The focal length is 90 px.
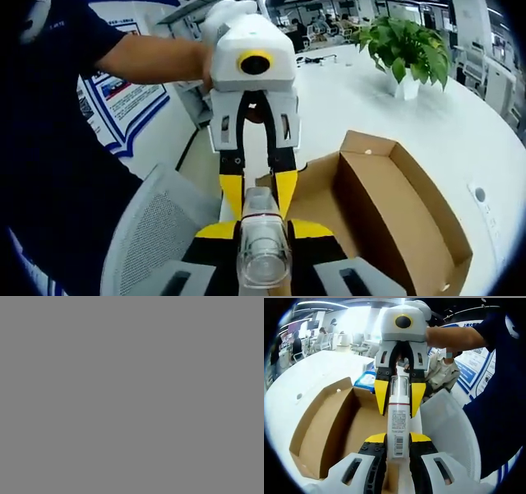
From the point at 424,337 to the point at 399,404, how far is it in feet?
0.39

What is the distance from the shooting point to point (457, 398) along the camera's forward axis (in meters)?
1.22

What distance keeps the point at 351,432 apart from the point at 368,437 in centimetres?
5.5

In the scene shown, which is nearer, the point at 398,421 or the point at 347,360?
the point at 398,421

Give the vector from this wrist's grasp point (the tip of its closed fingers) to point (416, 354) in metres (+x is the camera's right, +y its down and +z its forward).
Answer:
(0.033, -0.116, 0.001)

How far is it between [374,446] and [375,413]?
251mm

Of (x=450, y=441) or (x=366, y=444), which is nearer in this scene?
(x=366, y=444)

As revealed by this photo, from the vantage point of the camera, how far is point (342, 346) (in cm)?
331.9

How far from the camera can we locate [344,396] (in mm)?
222

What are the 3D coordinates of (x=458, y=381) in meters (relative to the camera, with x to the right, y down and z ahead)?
(1.244, -0.284, 1.444)

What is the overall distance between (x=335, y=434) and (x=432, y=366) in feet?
3.67

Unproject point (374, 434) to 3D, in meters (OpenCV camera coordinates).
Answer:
(-0.076, 0.126, 0.249)

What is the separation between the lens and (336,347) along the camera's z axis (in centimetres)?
284.0

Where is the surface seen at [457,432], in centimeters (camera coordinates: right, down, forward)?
(21.1, 13.2, 23.3)

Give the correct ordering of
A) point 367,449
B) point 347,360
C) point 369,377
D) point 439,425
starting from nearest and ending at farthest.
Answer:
point 367,449 → point 439,425 → point 369,377 → point 347,360

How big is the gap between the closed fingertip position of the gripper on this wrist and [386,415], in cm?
20.8

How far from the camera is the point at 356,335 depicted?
2074mm

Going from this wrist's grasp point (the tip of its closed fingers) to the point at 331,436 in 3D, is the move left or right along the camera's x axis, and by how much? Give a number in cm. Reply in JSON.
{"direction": "left", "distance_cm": 14.9}

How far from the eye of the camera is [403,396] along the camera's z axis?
112 mm

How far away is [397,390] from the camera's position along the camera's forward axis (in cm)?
11.5

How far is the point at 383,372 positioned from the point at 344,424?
209mm

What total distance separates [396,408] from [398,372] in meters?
0.61

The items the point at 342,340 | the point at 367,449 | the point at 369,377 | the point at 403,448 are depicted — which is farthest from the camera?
the point at 342,340

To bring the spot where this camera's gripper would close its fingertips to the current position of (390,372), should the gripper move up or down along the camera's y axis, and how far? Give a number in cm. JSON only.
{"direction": "up", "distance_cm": 8.4}

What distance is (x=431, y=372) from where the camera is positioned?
105.3 centimetres

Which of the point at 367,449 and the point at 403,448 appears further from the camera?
the point at 403,448

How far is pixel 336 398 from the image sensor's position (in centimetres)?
22.8
